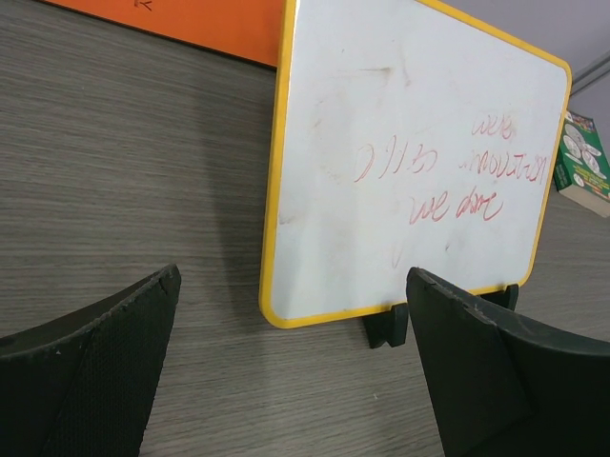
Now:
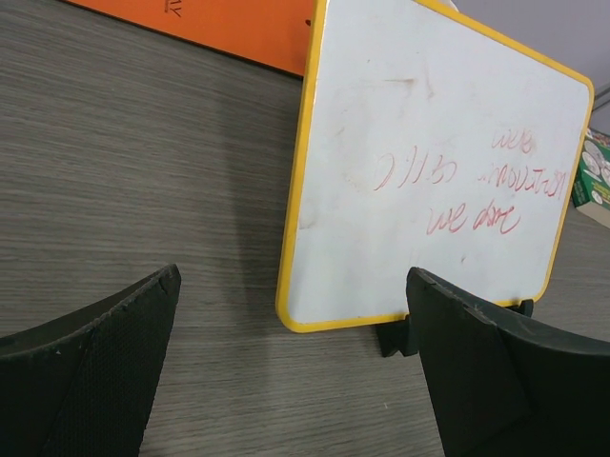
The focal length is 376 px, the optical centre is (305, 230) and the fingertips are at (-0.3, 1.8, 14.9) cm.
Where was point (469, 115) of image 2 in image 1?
[448, 103]
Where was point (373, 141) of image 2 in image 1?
[351, 132]
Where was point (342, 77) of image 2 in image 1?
[315, 68]
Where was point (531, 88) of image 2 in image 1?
[509, 73]
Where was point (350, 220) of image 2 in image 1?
[331, 213]
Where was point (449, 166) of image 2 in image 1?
[429, 154]
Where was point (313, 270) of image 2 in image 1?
[295, 265]
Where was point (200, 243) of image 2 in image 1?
[181, 242]
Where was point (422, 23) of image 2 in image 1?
[396, 10]
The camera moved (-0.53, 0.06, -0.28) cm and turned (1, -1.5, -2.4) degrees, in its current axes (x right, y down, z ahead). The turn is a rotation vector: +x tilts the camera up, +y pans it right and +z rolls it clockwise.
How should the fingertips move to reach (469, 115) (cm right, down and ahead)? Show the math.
Match in image 1: (448, 103)
Lens distortion: small
Corrected for the turn = (448, 103) rotated by (-1, 1.5, 2.4) degrees = (464, 115)
Parallax in x = 464 - 469 = -5 px, too small to triangulate
Depth by eye ≈ 26.4 cm
Right of the camera ≈ 11.6 cm
Down from the camera ≈ -8.2 cm
From the fingertips = (right, down, depth) - fingertips = (11.6, -8.2, 26.4) - (-0.3, 1.8, 14.9) = (11.9, -10.0, 11.5) cm
Would closing now pinch that exact spot? no
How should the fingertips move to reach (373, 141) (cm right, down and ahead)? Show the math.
Match in image 1: (351, 132)
Lens distortion: small
Corrected for the turn = (351, 132) rotated by (-1, 1.5, 2.4) degrees = (365, 141)
Parallax in x = 365 - 373 = -8 px, too small to triangulate
Depth by eye ≈ 22.7 cm
Right of the camera = (x - centre x) × depth / focal length = (373 - 305) × 22.7 / 376 = 4.1 cm
Down from the camera = (y - centre y) × depth / focal length = (141 - 230) × 22.7 / 376 = -5.4 cm
From the fingertips = (right, down, depth) - fingertips = (4.1, -5.4, 22.7) - (-0.3, 1.8, 14.9) = (4.4, -7.2, 7.8) cm
Would closing now pinch that exact spot? no
